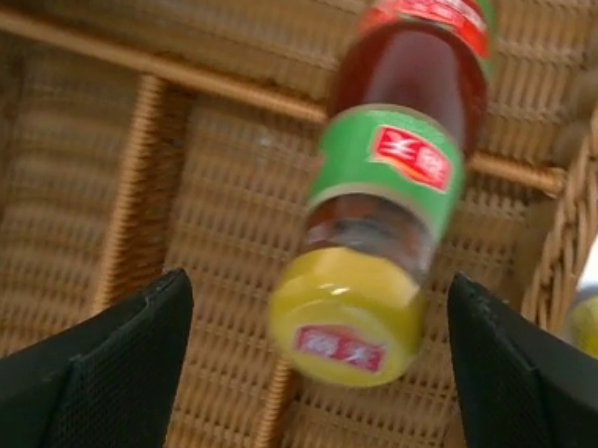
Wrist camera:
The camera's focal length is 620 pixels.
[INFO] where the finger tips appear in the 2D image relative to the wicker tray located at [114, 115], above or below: Below.
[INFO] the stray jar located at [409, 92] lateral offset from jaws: 2.4 cm right.
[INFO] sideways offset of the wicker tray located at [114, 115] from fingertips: 11.1 cm left.
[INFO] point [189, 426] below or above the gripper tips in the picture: Below.
